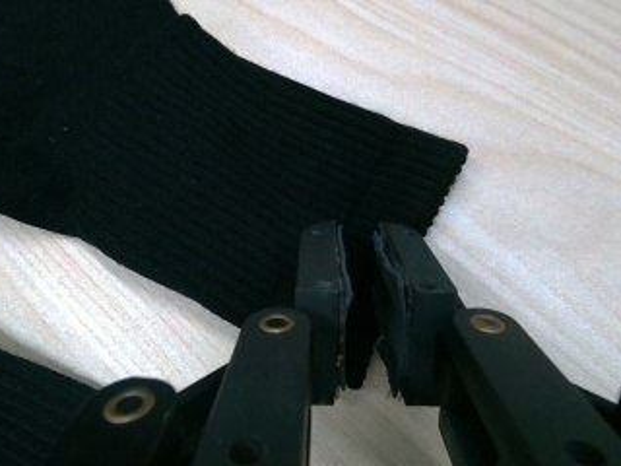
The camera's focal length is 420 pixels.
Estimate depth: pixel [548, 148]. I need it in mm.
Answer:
123 mm
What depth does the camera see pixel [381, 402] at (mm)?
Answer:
106 mm
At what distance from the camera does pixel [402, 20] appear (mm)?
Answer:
143 mm
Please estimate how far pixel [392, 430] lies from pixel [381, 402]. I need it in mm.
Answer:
7 mm
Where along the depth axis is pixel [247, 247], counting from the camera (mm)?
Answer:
100 mm
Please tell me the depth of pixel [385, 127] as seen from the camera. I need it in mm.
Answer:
120 mm
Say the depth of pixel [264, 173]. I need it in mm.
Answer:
112 mm
